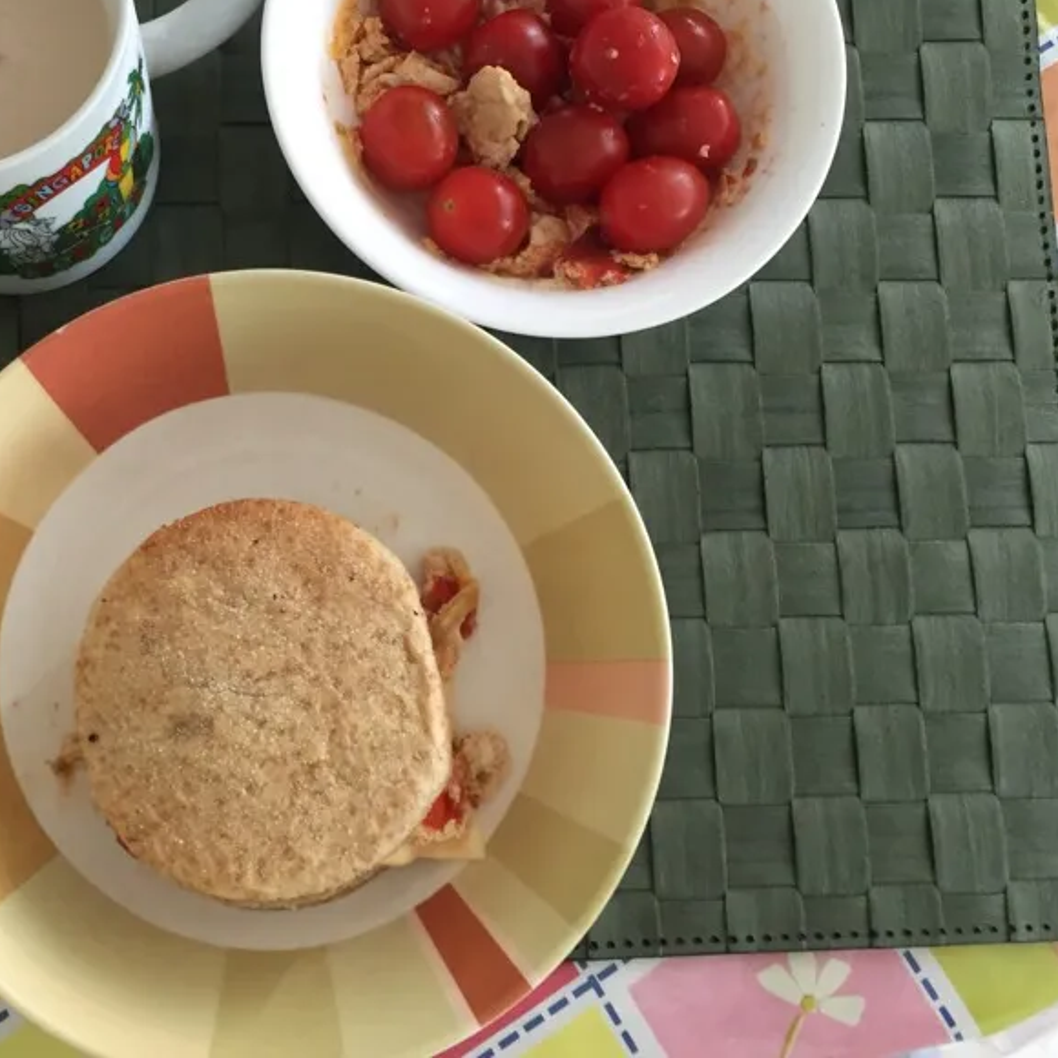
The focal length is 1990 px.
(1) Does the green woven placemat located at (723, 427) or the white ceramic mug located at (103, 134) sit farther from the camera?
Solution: the green woven placemat
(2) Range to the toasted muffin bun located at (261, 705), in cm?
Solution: approximately 48.6 centimetres
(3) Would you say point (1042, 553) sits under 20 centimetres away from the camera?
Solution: no
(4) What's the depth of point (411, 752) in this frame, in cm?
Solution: approximately 48.7 centimetres
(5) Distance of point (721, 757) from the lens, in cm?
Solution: approximately 54.8 centimetres
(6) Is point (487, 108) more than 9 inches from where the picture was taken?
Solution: yes
